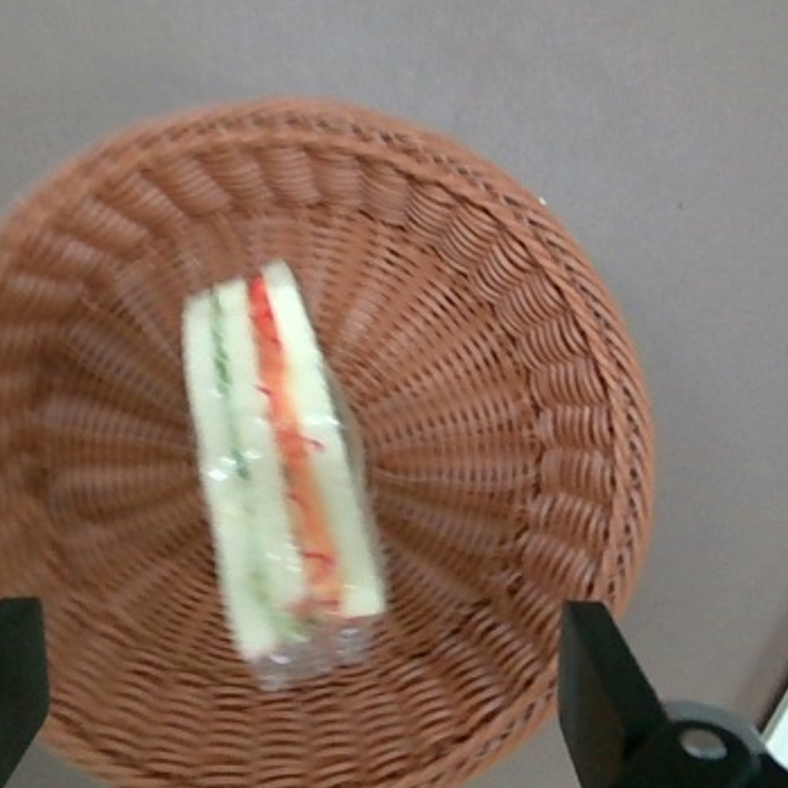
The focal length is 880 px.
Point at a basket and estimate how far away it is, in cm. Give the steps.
Position in the image: (463, 436)
Edge pixels: (40, 183), (525, 737)
Size in pixels = sqrt((525 - 40)**2 + (737 - 183)**2) = 736 px
Real size ~ 29.0 cm
Depth = focal length * real size / size in pixels = 880 * 29.0 / 736 = 34.7 cm
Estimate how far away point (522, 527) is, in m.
0.388
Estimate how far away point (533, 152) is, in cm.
38.4
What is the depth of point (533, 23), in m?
0.378
